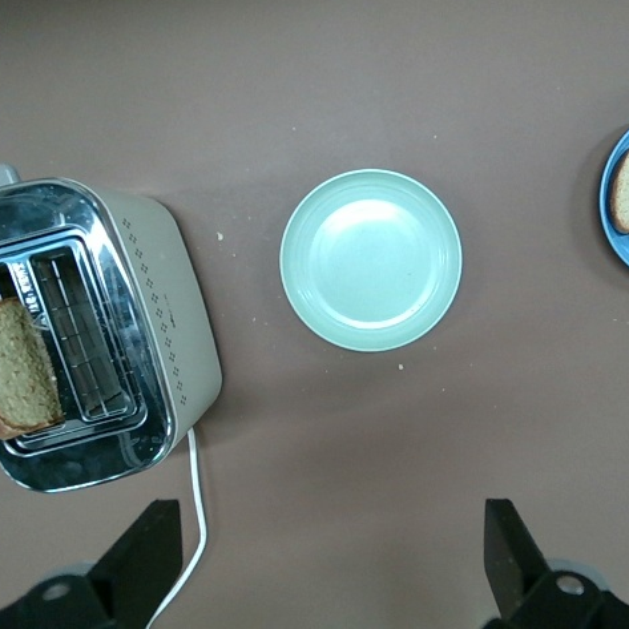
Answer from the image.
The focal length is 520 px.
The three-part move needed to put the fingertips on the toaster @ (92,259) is 204 millimetres to the left, 85 millimetres up and 241 millimetres forward.
